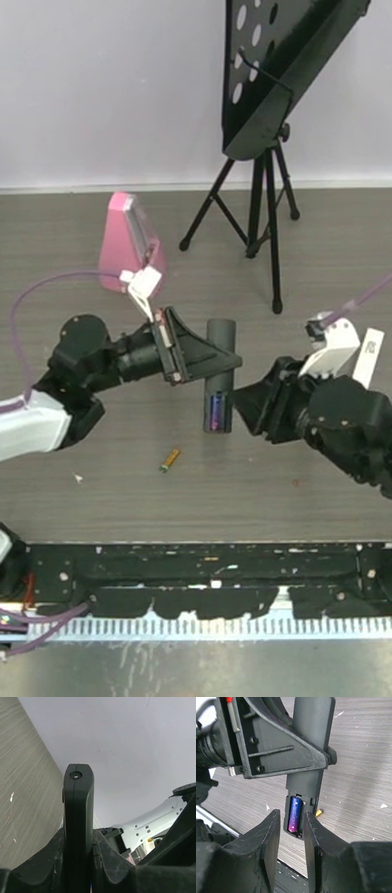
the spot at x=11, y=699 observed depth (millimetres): 580
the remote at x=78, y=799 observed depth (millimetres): 89
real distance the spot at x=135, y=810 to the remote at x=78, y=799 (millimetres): 744
